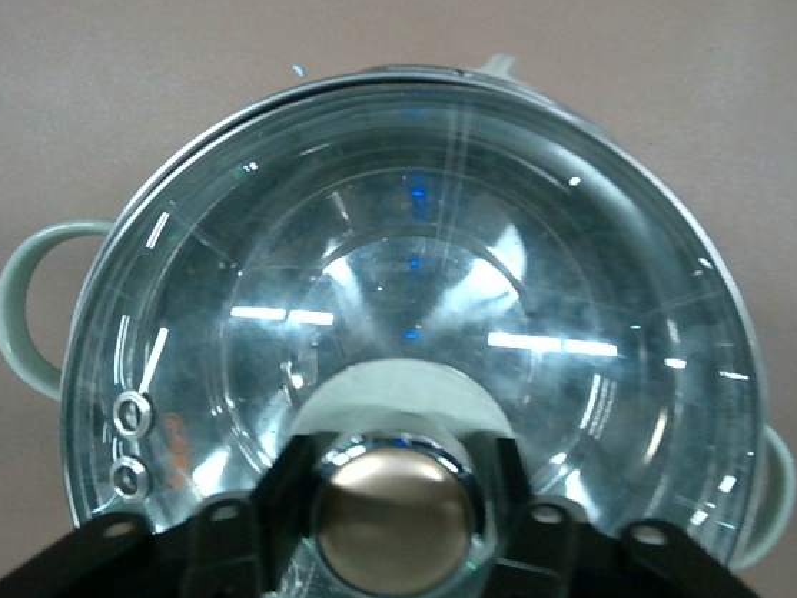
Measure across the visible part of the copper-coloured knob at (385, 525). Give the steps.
Real size ≈ 3.8 cm
Edges: (325, 556), (463, 487)
Size in pixels = √((463 - 325)² + (556 - 487)²) = 154 px
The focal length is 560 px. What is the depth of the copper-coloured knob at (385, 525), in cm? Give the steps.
Depth = focal length × real size / size in pixels = 560 × 3.8 / 154 = 13.8 cm
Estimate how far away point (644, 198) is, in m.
0.19
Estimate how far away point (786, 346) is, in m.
0.33
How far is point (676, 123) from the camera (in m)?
0.31
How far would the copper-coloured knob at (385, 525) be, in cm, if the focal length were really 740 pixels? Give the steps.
Depth = focal length × real size / size in pixels = 740 × 3.8 / 154 = 18.3 cm
